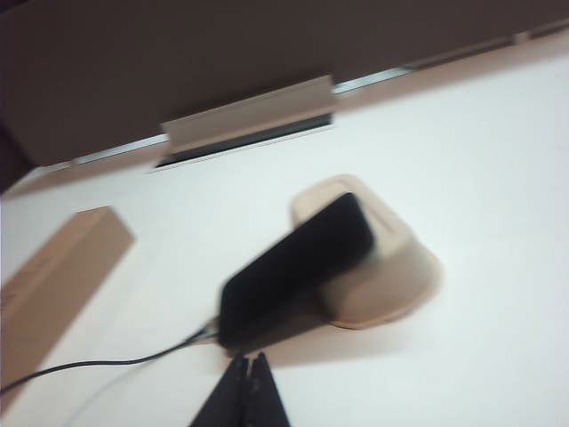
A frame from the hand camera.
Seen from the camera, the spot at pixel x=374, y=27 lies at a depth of 712 millimetres.
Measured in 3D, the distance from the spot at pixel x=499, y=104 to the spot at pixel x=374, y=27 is 270 millimetres.
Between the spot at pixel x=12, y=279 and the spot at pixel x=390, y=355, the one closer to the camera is the spot at pixel x=390, y=355.
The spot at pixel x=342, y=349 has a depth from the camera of 325 millimetres.
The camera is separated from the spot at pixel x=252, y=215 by 541 millimetres.
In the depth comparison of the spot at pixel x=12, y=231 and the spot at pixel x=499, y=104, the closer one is the spot at pixel x=499, y=104.
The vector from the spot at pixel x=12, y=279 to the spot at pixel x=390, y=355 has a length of 434 millimetres.
